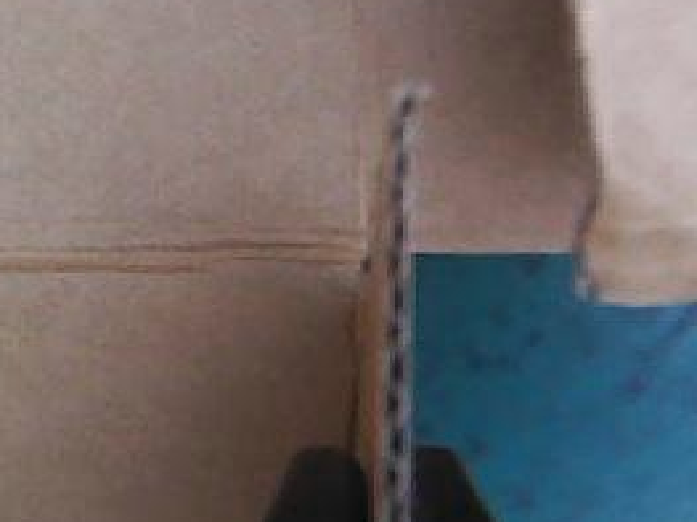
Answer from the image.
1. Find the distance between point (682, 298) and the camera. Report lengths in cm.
Approximately 15.7 cm.
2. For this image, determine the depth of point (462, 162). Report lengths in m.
0.165 m or so.
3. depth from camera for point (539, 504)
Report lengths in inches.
6.8 in or so.
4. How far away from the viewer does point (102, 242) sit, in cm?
17.0 cm.
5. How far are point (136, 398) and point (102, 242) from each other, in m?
Somewhere around 0.021 m.
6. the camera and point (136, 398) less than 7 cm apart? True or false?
False
